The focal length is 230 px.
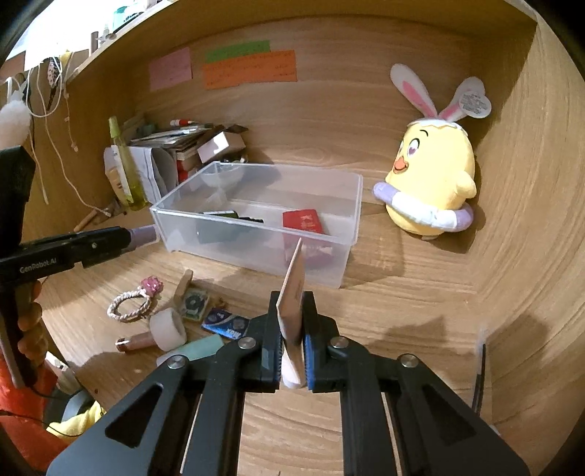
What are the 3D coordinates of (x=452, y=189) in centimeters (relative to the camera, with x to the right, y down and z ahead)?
(20.2, -6.7, 21.9)

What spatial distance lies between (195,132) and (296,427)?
0.464m

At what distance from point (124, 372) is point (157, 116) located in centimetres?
57.7

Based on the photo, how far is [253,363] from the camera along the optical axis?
2.82 inches

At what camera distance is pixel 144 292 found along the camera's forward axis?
0.245m

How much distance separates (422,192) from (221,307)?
0.275 meters

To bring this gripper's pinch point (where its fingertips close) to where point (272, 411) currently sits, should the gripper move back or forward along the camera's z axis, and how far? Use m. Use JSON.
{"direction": "forward", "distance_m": 0.020}

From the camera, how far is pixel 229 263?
0.282 meters

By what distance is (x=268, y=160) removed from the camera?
457 millimetres

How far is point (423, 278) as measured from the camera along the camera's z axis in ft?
0.815

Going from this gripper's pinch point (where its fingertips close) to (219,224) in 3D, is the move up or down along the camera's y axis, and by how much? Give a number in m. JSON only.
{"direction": "up", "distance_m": 0.057}

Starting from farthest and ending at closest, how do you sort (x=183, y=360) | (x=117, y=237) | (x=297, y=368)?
(x=117, y=237) > (x=297, y=368) > (x=183, y=360)

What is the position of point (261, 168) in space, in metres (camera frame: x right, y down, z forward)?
(-0.042, -0.121, 0.348)

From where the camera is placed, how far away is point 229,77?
0.357 metres

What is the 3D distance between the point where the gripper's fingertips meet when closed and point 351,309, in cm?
12.2

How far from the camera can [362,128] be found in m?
0.356

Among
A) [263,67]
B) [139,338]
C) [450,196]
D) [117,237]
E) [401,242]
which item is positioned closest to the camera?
[117,237]

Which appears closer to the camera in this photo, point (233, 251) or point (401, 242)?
point (233, 251)

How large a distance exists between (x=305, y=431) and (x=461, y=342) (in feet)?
0.600

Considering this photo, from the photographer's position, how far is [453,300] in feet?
0.712

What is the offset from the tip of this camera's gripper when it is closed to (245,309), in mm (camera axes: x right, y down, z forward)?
(-47, 34, 104)

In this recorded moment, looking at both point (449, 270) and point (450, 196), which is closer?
point (450, 196)

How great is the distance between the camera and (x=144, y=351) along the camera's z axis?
18.5cm

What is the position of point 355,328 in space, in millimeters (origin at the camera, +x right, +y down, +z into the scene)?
(67, 85, 208)

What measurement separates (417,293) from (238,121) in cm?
44.6

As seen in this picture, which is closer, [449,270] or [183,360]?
[183,360]

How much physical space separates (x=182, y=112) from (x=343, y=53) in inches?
14.91
